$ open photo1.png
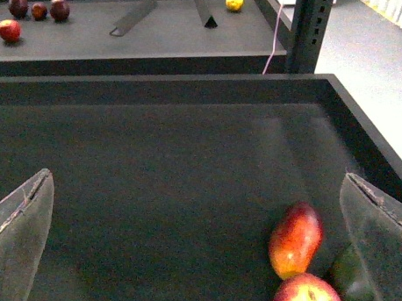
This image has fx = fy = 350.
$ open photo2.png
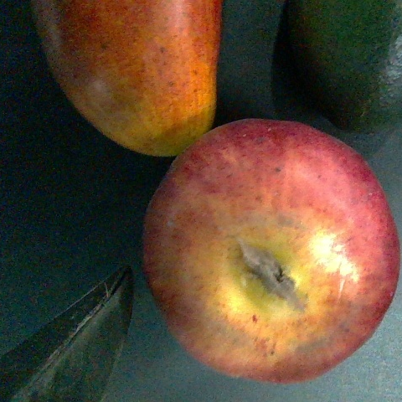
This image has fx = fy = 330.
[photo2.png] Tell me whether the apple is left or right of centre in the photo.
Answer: right
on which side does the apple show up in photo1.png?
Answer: right
